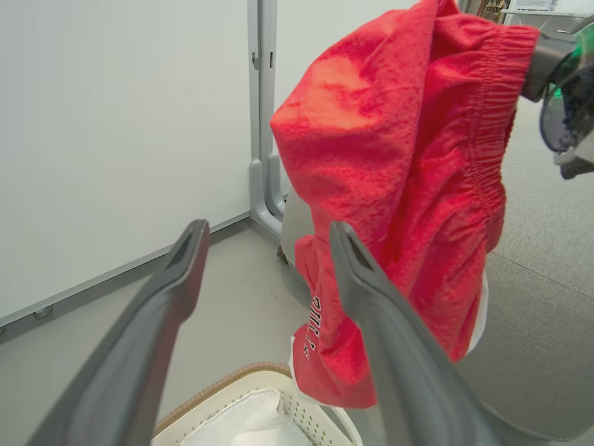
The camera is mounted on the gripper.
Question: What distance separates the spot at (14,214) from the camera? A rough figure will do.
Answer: Somewhere near 18 in.

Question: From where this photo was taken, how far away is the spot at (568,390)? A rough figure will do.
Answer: The spot at (568,390) sits about 15 in away.

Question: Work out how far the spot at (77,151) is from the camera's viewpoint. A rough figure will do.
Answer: Roughly 19 in.

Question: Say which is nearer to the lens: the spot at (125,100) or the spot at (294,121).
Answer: The spot at (294,121) is in front.

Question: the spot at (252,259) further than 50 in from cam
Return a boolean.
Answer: False

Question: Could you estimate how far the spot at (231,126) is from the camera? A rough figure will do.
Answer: It's roughly 28 in from the lens.

